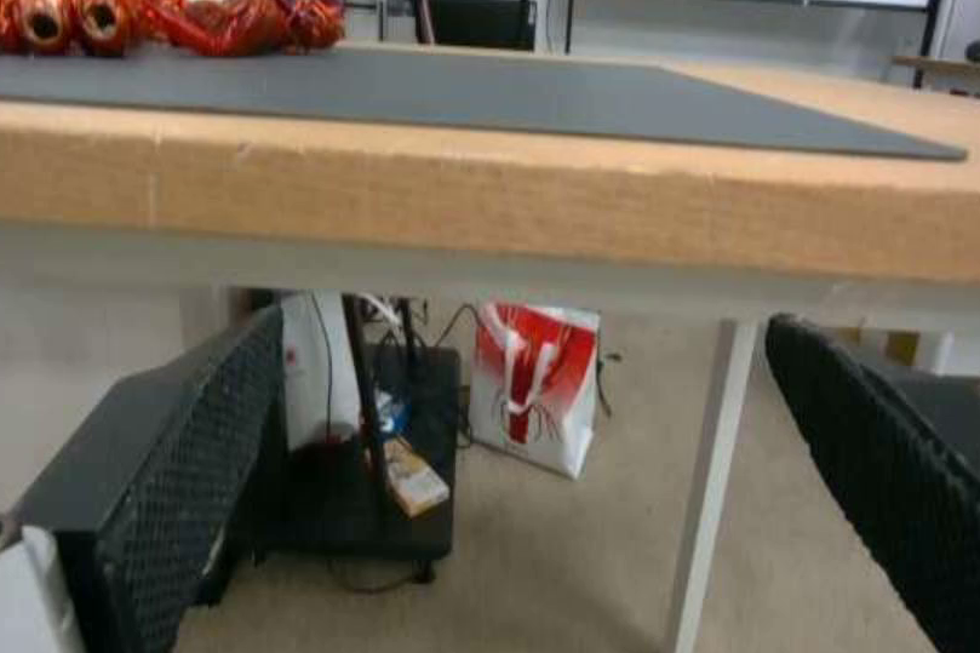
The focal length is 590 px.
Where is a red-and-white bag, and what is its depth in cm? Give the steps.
Position in the image: (532, 384)
Edges: (471, 382), (595, 395)
Size in pixels = sqrt((595 - 471)^2 + (395 - 382)^2) = 125 px
Physical size ≈ 30.1 cm
Distance = focal length * physical size / size in pixels = 590 * 30.1 / 125 = 142.1 cm
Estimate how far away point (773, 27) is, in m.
2.76
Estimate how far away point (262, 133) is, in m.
0.16
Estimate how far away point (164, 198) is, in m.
0.16
